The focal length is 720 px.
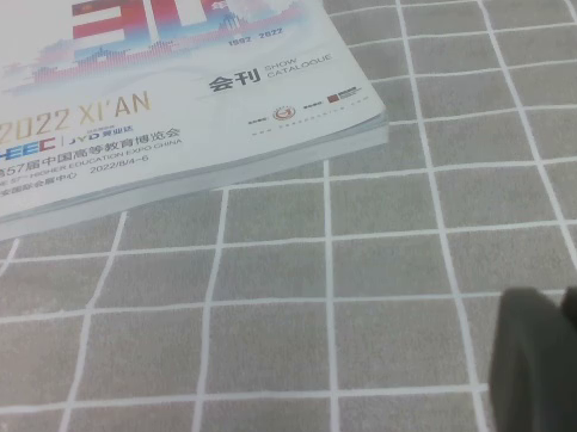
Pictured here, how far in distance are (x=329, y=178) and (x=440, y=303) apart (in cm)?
9.0

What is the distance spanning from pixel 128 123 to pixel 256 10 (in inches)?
4.59

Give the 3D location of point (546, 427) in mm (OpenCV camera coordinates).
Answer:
(27, 22, 76)

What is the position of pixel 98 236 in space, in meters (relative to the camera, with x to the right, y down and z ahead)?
(-0.087, 0.010, 0.332)

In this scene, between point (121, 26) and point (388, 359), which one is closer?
point (388, 359)

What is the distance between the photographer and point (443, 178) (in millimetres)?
325

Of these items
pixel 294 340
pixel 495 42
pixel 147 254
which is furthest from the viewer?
pixel 495 42

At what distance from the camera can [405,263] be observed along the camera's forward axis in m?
0.292

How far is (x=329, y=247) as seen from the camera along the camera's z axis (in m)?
0.305

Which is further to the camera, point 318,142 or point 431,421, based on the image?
point 318,142

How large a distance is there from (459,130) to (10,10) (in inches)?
12.18

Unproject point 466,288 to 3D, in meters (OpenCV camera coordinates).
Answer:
(0.068, 0.028, 0.279)

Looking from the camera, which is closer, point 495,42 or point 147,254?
point 147,254

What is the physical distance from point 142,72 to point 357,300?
0.195 meters

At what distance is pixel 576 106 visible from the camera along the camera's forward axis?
0.348 m

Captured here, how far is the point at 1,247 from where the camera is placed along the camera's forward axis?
1.102ft

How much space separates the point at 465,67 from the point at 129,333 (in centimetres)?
22.4

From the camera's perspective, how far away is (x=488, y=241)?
0.967ft

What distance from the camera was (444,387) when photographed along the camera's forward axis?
0.249 metres

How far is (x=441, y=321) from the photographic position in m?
0.269

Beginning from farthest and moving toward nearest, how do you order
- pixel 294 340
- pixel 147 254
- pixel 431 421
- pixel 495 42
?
pixel 495 42
pixel 147 254
pixel 294 340
pixel 431 421

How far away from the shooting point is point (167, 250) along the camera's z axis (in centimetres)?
31.9

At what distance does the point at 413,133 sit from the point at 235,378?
155mm
